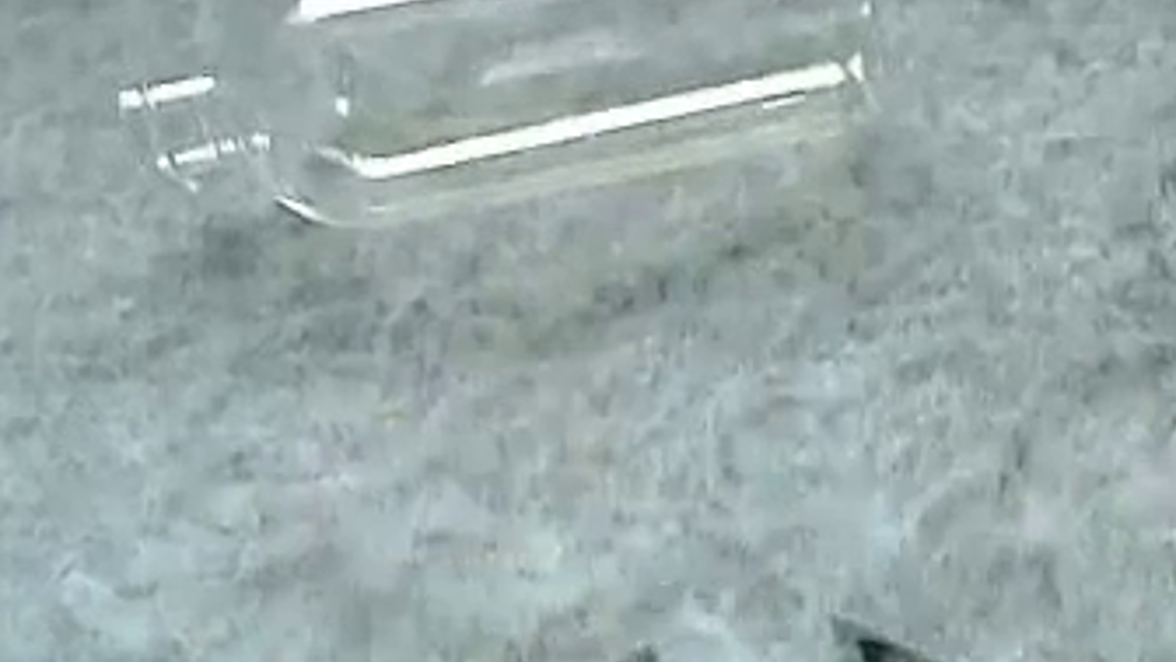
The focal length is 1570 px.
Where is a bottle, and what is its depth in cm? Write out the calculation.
Pixel: (666, 40)
Edges: (143, 136), (869, 2)
Size in pixels = √((869 - 143)² + (136 - 2)²) = 738 px
Real size ≈ 12.5 cm
Distance = focal length · real size / size in pixels = 1570 · 12.5 / 738 = 26.6 cm
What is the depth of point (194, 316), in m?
0.248
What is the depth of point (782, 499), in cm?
23.1
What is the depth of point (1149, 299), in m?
0.247
